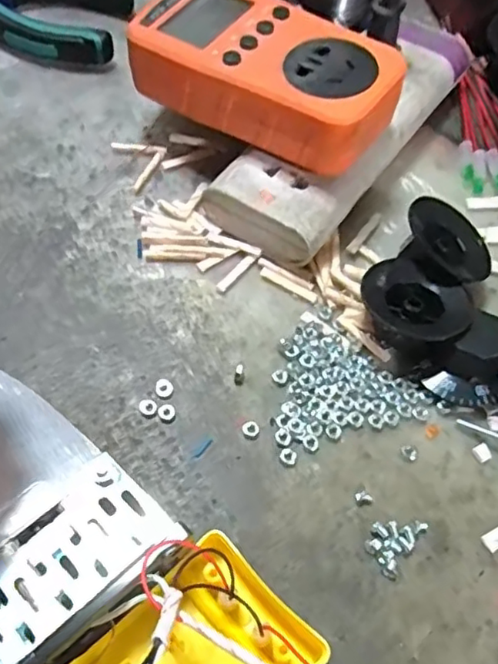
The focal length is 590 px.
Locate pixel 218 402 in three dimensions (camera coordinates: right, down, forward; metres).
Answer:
(-0.014, 0.032, 0.264)

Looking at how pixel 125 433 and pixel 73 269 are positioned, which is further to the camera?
pixel 73 269

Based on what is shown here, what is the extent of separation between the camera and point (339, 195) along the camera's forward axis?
299 mm

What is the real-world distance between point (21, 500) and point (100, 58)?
0.271 metres

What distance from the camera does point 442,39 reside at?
366 mm

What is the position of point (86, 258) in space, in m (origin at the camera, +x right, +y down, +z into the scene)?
(-0.082, -0.036, 0.296)

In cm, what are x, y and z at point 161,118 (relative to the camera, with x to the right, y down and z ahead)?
(-5.1, -11.9, 34.7)

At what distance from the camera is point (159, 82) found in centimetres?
30.7

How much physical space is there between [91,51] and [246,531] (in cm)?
29.0

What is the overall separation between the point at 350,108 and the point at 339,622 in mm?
215

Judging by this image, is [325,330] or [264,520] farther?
[325,330]

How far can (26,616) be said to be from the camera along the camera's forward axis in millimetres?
186

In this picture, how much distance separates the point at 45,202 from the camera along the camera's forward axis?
31.1 centimetres

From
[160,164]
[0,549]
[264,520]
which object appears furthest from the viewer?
[160,164]

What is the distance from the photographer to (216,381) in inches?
10.59

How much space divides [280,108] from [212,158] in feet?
0.228

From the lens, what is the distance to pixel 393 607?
227mm

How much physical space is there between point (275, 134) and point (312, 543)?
18.7 cm

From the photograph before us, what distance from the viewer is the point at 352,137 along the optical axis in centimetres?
27.4

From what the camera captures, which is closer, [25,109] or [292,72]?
[292,72]

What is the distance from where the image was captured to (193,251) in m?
0.302

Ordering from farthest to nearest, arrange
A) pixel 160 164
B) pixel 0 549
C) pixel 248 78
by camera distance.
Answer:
1. pixel 160 164
2. pixel 248 78
3. pixel 0 549

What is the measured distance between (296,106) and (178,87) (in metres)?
0.064
